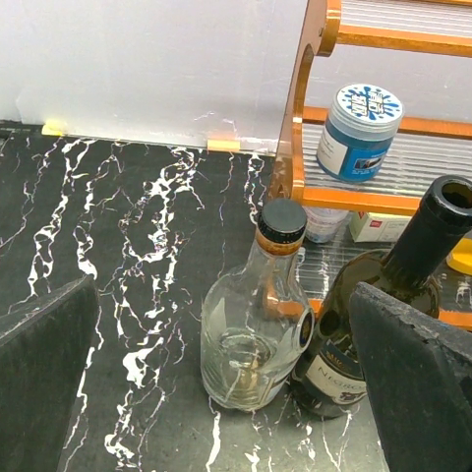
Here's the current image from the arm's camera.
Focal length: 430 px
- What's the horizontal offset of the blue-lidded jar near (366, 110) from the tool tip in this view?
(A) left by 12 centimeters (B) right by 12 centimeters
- (B)
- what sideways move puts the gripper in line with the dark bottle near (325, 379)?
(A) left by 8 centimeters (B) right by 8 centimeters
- (B)
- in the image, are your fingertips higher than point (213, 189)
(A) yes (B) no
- (B)
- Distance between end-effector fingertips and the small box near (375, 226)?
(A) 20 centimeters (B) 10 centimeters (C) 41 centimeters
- (C)
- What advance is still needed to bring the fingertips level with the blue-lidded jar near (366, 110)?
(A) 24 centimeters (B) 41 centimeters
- (A)
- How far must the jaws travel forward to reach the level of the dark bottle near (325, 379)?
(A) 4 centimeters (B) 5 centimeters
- (B)
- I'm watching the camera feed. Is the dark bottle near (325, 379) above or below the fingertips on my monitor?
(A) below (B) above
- (A)
